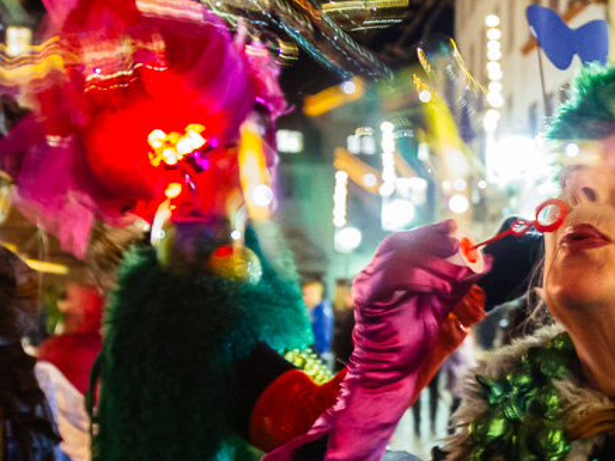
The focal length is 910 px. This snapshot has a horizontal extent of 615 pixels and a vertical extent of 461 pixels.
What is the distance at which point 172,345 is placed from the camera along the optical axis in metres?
2.37

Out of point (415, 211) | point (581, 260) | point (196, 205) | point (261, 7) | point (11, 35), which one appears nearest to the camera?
point (581, 260)

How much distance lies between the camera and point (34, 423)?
268 cm

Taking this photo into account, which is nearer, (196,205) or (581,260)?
(581,260)

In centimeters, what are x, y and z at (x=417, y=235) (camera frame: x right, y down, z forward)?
(16, 1, 132)

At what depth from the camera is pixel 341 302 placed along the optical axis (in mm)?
10415

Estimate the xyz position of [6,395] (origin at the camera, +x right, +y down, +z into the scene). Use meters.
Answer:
(-0.82, 0.46, 2.61)

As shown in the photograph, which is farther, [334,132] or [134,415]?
[334,132]

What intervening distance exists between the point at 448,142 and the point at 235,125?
4.34 ft

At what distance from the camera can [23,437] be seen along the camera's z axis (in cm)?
269

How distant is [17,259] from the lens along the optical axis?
285 centimetres

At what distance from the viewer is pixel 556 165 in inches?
58.3

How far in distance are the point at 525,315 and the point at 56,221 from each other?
59.9 inches

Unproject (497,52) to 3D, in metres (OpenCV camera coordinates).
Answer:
(0.73, -0.68, 3.46)

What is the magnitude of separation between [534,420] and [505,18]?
43.2 feet

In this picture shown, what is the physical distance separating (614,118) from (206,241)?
137 cm

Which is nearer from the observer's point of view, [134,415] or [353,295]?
[353,295]

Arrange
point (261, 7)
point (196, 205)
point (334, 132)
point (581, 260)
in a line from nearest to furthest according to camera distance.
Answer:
point (581, 260) < point (261, 7) < point (196, 205) < point (334, 132)

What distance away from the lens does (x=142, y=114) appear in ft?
8.65

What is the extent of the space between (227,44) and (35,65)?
1.96ft

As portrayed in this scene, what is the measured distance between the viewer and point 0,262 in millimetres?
2750

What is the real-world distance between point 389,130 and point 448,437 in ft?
2.01

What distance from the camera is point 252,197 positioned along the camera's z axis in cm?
259
